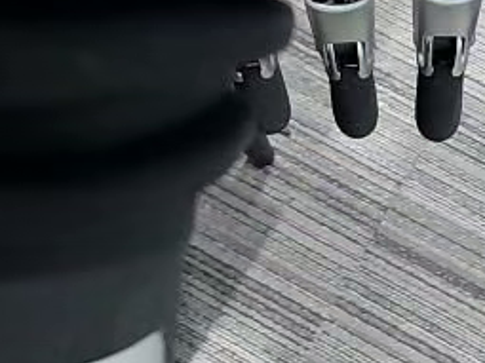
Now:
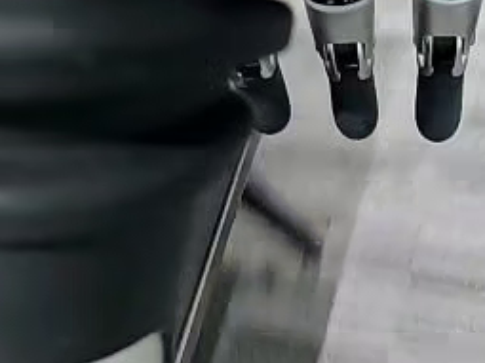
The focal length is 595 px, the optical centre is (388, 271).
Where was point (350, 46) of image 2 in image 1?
on the gripper
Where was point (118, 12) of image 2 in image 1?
on the gripper
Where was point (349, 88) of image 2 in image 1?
on the gripper
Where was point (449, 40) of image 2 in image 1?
on the gripper
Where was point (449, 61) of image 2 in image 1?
on the gripper
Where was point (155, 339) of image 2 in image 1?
on the gripper
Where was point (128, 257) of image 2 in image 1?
on the gripper
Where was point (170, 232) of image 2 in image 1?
on the gripper
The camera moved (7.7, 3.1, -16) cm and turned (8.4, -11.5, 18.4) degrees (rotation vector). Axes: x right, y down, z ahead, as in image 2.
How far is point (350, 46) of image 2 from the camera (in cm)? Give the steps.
In image 1: it moves with the camera, so can't triangulate
Estimated depth ~ 15.7 cm
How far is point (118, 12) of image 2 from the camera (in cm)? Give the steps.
In image 1: it moves with the camera, so can't triangulate
Estimated depth ~ 4.9 cm
